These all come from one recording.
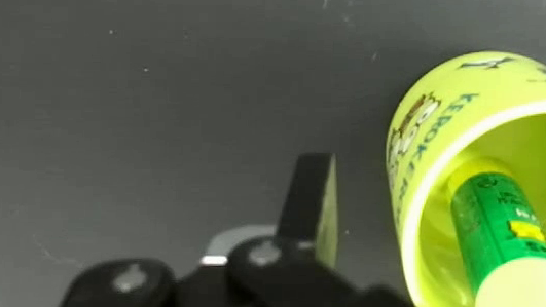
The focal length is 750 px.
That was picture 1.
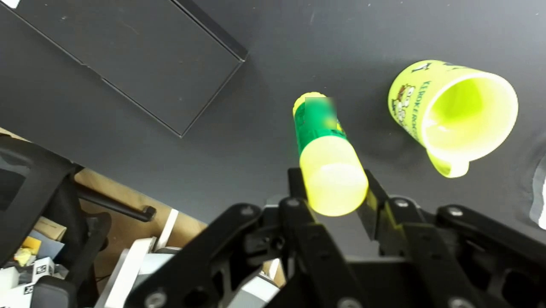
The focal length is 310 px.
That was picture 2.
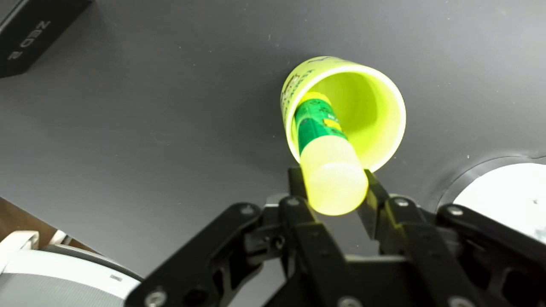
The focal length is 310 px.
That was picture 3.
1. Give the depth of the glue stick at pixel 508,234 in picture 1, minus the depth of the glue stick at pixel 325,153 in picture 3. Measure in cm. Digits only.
7.6
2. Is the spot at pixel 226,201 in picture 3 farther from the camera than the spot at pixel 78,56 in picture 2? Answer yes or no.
Yes
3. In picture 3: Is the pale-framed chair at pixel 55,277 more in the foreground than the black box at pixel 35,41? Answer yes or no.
No
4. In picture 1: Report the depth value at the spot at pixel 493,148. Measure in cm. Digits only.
29.2
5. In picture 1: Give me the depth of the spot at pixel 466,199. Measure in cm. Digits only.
26.7
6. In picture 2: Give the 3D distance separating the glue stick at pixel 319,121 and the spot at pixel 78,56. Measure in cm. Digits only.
23.3
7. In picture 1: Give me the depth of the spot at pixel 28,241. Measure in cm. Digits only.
33.1
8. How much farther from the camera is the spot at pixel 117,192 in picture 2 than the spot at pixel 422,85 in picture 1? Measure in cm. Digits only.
92.7
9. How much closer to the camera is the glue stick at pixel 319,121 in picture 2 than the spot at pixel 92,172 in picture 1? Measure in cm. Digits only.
13.5
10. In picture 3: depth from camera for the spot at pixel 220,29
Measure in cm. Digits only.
28.5
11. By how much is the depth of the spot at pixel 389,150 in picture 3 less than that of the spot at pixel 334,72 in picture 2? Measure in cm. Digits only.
15.4
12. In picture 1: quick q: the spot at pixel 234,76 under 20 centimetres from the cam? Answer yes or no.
No
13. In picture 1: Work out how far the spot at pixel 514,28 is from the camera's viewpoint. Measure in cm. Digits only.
28.7
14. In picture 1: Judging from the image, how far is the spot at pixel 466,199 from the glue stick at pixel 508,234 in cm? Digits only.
3.9
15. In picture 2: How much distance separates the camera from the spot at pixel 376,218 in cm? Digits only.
13.7
